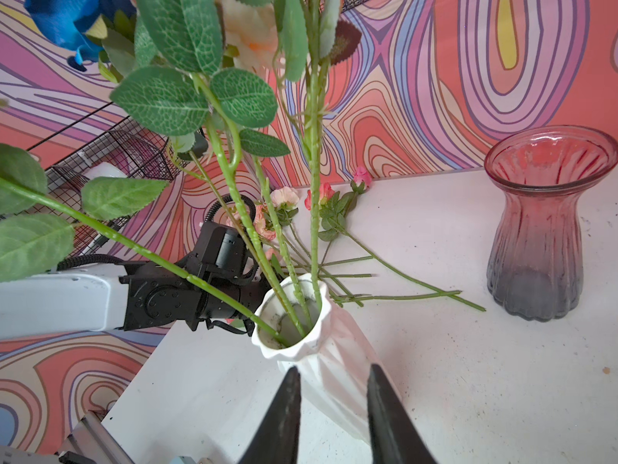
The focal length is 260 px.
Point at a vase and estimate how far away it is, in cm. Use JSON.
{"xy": [546, 163], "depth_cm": 27.4}
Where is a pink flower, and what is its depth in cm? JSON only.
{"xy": [361, 178], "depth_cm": 68.9}
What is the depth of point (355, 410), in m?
0.240
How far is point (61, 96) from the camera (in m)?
0.531
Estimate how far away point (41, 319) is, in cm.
22.6
